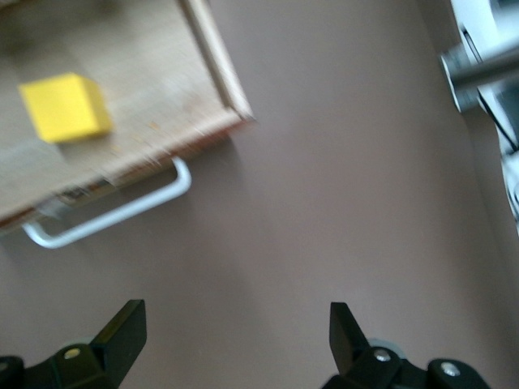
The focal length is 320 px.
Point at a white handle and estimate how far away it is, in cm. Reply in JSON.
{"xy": [179, 186], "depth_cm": 31.8}
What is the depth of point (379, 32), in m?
0.47
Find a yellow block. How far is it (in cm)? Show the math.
Location: (63, 104)
Edge pixels: (58, 76), (73, 139)
Size in pixels = √((73 − 58)² + (139 − 76)²) = 65 px
Actual size ≈ 5.4 cm
Distance from the camera = focal length × actual size / size in pixels = 320 × 5.4 / 65 = 26.6 cm
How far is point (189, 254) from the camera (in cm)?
47.9
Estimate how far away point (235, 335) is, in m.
0.50
